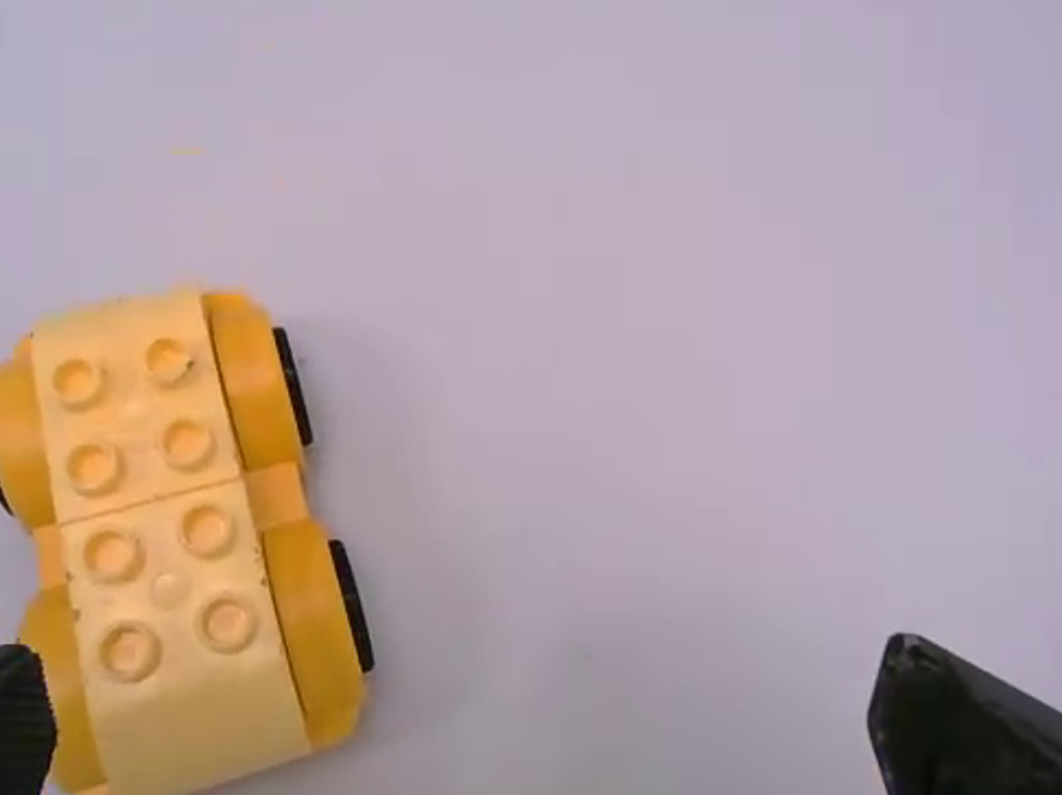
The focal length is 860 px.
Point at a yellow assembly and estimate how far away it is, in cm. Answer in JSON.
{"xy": [195, 627], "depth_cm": 13.9}
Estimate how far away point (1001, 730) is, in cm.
7.2
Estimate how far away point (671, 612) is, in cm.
19.0
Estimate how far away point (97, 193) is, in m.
0.213
